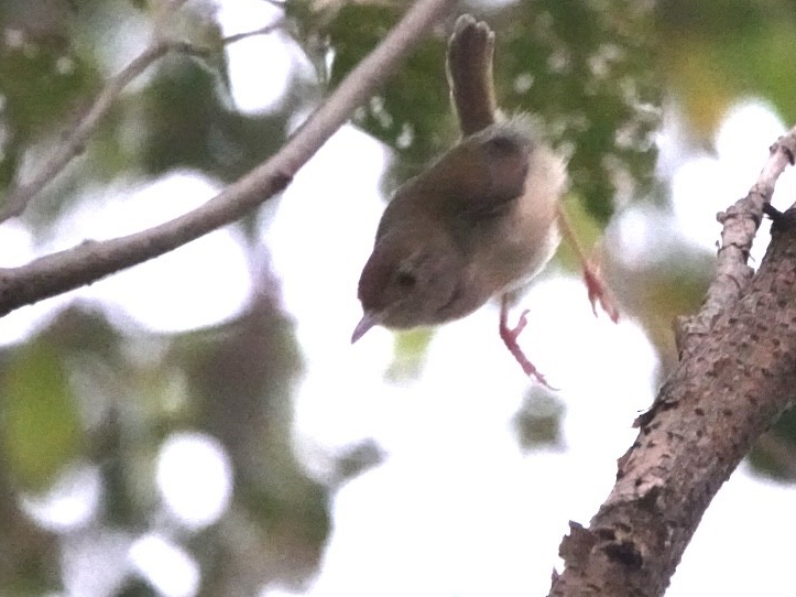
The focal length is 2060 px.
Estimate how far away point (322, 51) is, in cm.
44.7
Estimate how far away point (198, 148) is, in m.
0.549
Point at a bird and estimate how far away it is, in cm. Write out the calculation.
Position in the image: (473, 214)
Edge pixels: (438, 324), (493, 35)
Apparent size = sqrt((493 - 438)^2 + (324 - 35)^2) = 294 px
Actual size ≈ 8.5 cm
Distance = focal length * actual size / apparent size = 2060 * 8.5 / 294 = 59.6 cm
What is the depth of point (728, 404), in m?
0.323
